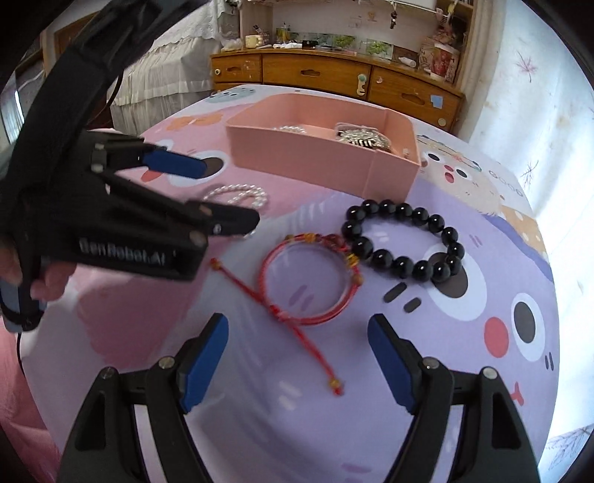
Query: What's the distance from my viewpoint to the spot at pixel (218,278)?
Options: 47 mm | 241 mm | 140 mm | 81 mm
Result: 140 mm
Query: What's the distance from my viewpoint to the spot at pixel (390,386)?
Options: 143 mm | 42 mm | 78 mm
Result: 78 mm
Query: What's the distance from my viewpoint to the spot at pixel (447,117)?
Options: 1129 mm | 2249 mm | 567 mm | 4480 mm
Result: 567 mm
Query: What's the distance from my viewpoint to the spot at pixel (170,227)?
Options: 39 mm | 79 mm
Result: 79 mm
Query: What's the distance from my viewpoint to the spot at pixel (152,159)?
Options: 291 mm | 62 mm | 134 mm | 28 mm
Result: 134 mm
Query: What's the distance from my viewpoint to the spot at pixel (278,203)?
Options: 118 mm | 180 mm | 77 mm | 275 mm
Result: 180 mm
